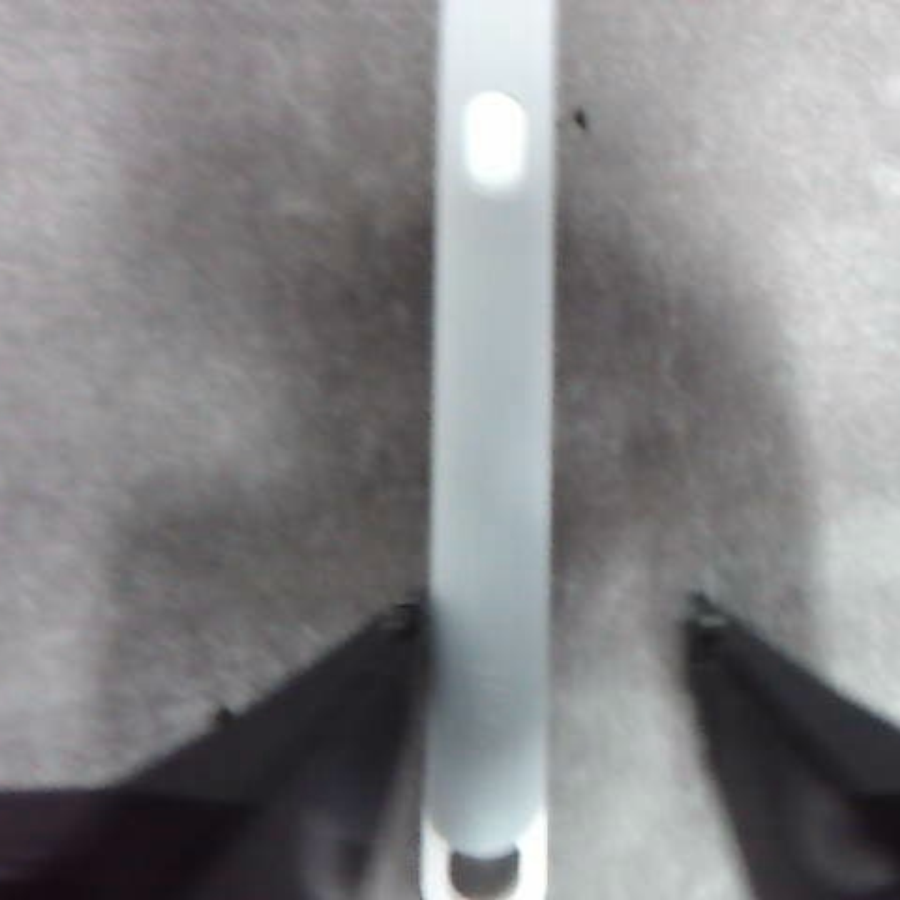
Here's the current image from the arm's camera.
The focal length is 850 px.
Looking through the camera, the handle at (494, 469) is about 0.12 metres away.
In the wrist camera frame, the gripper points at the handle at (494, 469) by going up.
